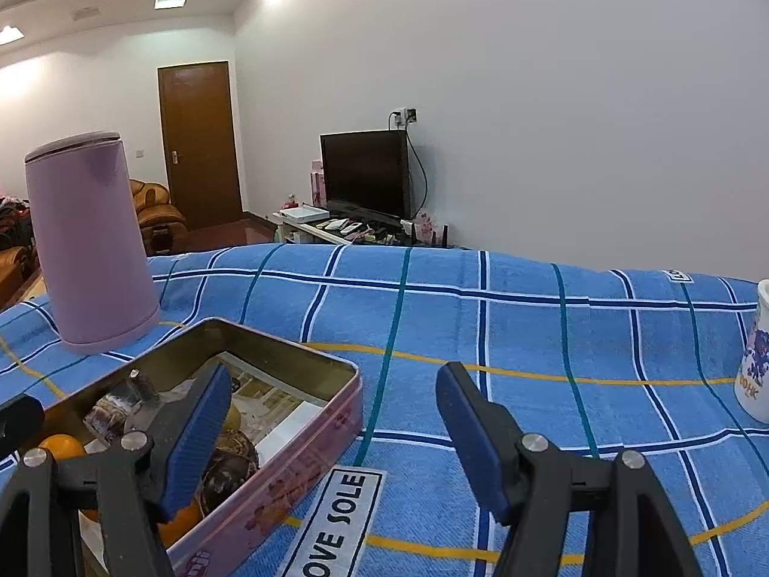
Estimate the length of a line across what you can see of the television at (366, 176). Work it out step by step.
Physical size ≈ 43.1 cm
Endpoints: (363, 132), (369, 210)
Size in pixels = √((369 − 363)² + (210 − 132)²) = 78 px
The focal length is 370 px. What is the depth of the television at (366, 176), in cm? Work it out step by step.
Depth = focal length × physical size / size in pixels = 370 × 43.1 / 78 = 204.4 cm
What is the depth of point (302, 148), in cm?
282.1
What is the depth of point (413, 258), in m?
0.364
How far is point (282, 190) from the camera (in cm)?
335.5
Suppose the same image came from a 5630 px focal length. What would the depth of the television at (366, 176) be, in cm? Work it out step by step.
Depth = focal length × physical size / size in pixels = 5630 × 43.1 / 78 = 3110.9 cm
